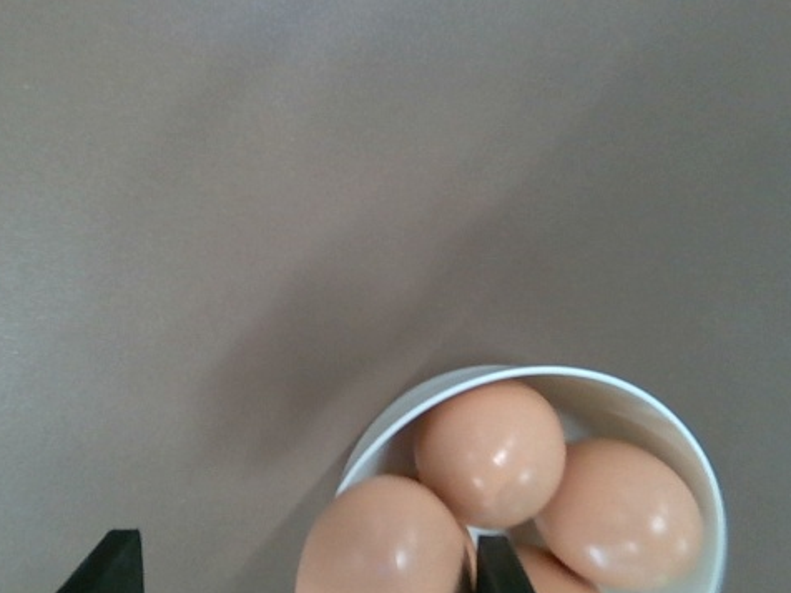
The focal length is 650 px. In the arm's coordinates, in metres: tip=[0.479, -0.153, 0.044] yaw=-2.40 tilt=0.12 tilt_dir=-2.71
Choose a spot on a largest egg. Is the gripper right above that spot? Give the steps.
Largest egg: at (383, 582)
Spot straight below the gripper: (312, 553)
Error right in the picture ≈ 0.014 m
Error up in the picture ≈ 0.006 m, ignoring height (the point only appears below the landing spot because of the viewpoint)
Picture right, in the arm's axes = (cos(yaw), sin(yaw)) = (cos(-2.40), sin(-2.40)) = (-0.737, -0.675)
Picture up, in the arm's axes = (-sin(yaw), cos(yaw)) = (0.675, -0.737)
Move = error right × picture right + error up × picture up = 0.014 × (-0.737, -0.675) + 0.006 × (0.675, -0.737) = (-0.006, -0.014) m
Goal = tip + move = (0.479, -0.153) + (-0.006, -0.014) = (0.473, -0.167) m
Length of the move = √((-0.006)² + (-0.014)²) = 0.015 m
Lined up (within 0.02 m)? 0.015 < 0.02, so yes
